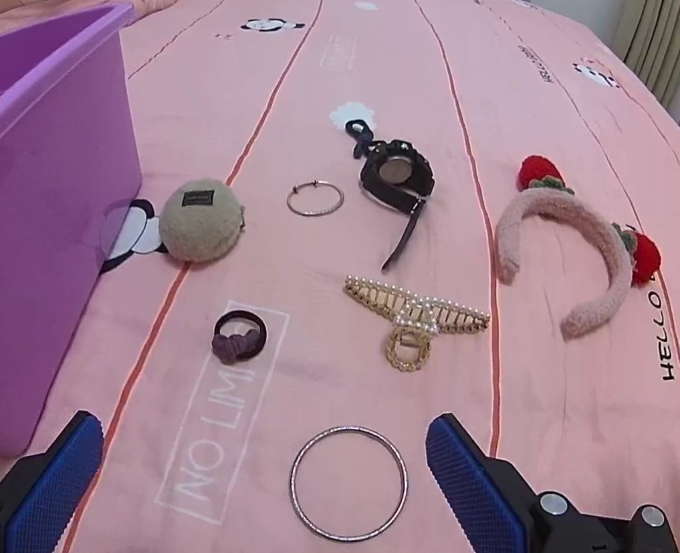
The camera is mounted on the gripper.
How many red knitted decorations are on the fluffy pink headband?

There are two red decorations on the headband.

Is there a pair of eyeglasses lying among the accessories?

No, there are no eyeglasses among the accessories.

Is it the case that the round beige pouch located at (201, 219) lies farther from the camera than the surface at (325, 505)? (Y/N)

Y

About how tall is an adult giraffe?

About 4.5 to 5.5 metres

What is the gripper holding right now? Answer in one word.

Nothing

